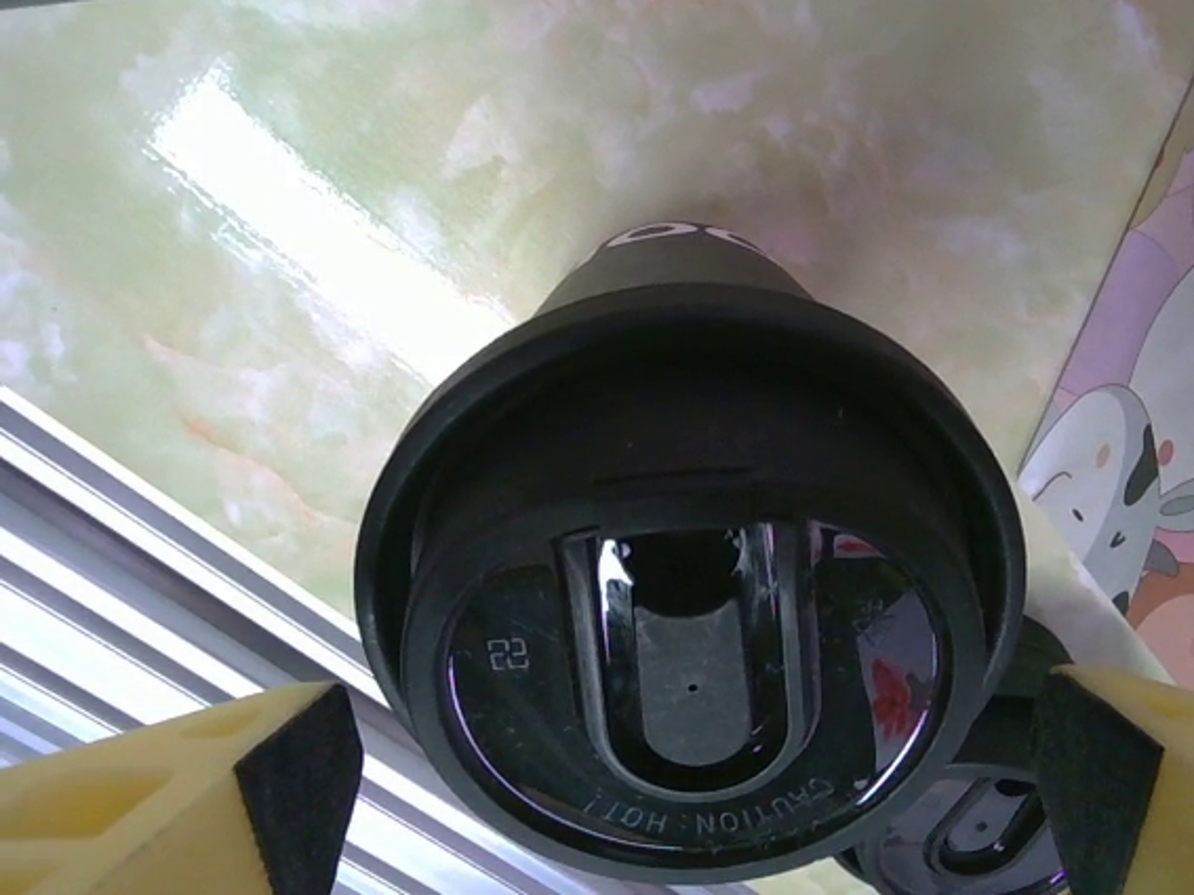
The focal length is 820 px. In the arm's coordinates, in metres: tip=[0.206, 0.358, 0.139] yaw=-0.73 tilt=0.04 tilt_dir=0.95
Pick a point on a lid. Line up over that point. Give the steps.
Lid: at (685, 601)
Where the gripper would land: (694, 694)
Gap right in the image: about -0.001 m
Gap up in the image: about 0.014 m
Image right, in the arm's axes = (cos(yaw), sin(yaw)) = (cos(-0.73), sin(-0.73)) = (0.745, -0.667)
Image up, in the arm's axes = (-sin(yaw), cos(yaw)) = (0.667, 0.745)
Move = gap right * image right + gap up * image up = -0.001 * (0.745, -0.667) + 0.014 * (0.667, 0.745) = (0.009, 0.011) m
Goal = tip + move = (0.206, 0.358) + (0.009, 0.011) = (0.215, 0.369) m
Length of the move = sqrt(0.009^2 + 0.011^2) = 0.014 m
Lined up before moving (within 0.02 m)? 0.014 < 0.02, so yes
